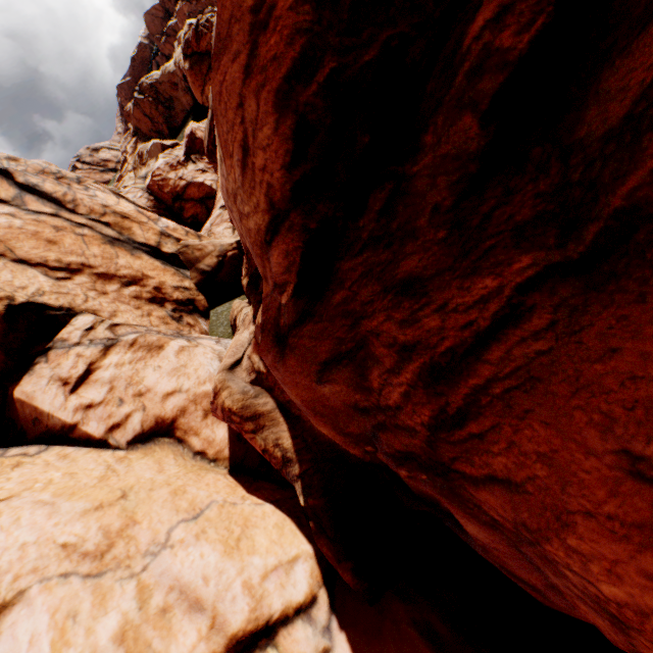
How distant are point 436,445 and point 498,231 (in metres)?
2.37

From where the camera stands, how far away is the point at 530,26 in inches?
97.6

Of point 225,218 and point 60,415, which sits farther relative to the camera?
point 225,218

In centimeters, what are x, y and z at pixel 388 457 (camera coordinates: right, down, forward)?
(88, 187, 466)

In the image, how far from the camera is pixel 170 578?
6434 mm

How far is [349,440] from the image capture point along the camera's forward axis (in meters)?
5.79

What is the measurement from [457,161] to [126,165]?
318 feet

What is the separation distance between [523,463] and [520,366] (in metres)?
0.88

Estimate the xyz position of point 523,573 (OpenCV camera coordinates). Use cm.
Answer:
(228, 286, 377)

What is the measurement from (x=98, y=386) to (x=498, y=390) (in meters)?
12.6

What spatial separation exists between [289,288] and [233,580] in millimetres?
5838

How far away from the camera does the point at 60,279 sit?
14047 millimetres

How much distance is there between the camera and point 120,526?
734 cm

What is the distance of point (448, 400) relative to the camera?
352 cm

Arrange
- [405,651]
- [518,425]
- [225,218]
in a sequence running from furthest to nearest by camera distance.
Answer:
[225,218]
[405,651]
[518,425]

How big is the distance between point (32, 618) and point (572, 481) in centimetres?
871

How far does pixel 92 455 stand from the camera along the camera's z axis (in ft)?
32.8

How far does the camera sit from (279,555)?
6809 mm

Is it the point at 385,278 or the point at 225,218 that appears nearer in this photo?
the point at 385,278

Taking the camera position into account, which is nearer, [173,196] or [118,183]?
[173,196]

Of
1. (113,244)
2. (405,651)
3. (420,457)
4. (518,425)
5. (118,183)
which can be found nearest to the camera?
(518,425)

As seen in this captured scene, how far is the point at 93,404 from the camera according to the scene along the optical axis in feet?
35.7

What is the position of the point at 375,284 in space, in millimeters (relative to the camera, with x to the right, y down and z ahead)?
(639, -547, 4219)
